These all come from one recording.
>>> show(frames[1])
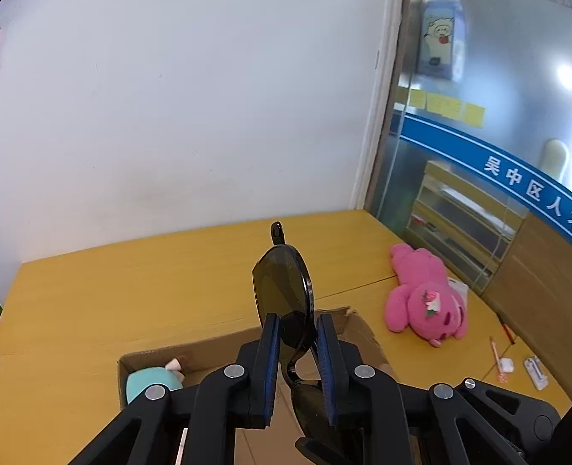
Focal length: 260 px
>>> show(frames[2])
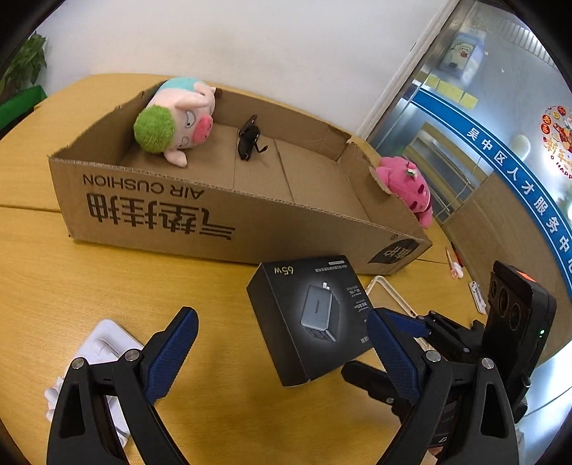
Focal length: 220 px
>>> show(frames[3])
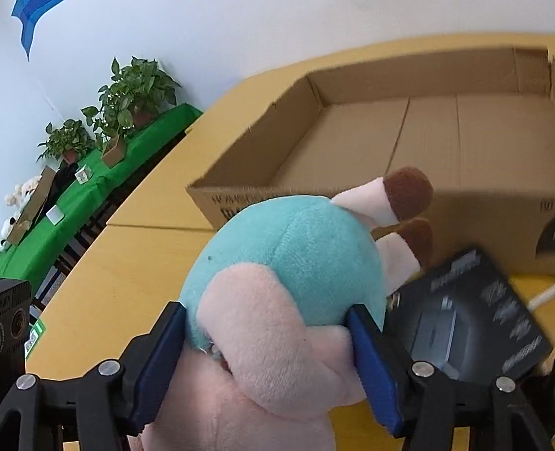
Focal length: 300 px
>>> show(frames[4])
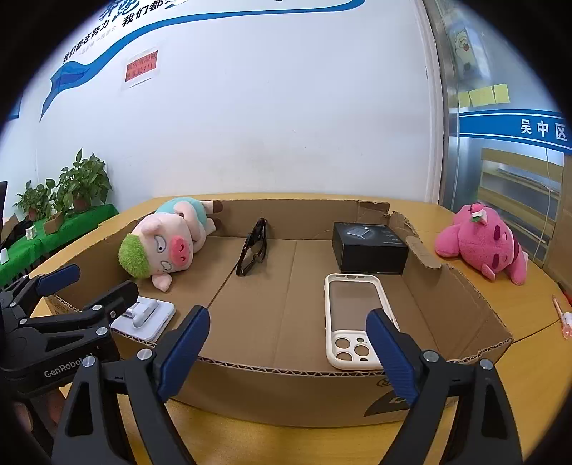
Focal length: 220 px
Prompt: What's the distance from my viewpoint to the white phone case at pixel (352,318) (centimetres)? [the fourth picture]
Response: approximately 22.9 cm

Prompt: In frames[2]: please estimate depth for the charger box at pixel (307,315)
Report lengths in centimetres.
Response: approximately 16.5 cm

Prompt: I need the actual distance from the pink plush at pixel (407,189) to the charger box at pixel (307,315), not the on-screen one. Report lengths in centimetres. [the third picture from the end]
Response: approximately 49.3 cm

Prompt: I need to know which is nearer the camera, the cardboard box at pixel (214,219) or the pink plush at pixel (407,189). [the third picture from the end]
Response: the cardboard box

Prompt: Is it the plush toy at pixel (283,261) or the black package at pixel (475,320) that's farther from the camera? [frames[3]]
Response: the black package

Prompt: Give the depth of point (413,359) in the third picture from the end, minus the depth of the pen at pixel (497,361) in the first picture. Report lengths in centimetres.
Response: -37.6 cm

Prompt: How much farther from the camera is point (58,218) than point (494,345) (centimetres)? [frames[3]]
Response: approximately 76.5 cm

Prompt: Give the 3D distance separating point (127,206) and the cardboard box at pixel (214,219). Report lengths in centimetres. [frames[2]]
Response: approximately 7.2 cm

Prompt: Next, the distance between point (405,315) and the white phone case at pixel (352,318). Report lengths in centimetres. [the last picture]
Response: approximately 6.8 cm

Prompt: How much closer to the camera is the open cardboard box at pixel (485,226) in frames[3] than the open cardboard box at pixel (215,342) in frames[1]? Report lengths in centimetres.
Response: 21.2 cm

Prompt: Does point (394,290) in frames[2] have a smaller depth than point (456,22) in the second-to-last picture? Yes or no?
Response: yes

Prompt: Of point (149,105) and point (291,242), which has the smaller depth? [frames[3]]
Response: point (291,242)

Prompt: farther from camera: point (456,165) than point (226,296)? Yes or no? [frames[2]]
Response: yes

